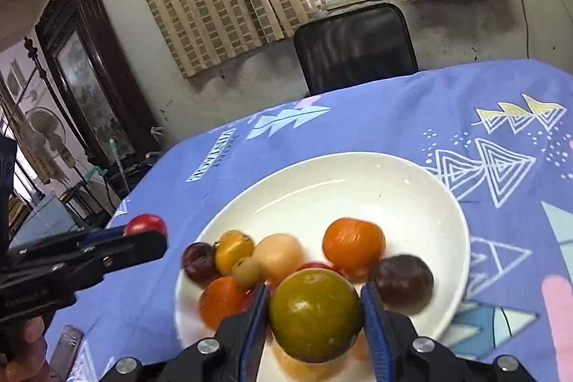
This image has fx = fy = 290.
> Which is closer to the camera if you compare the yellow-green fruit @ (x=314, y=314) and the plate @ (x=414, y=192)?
the yellow-green fruit
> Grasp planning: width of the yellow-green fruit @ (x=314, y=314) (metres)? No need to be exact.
0.04 m
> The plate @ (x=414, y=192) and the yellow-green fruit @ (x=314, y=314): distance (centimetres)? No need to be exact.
18 cm
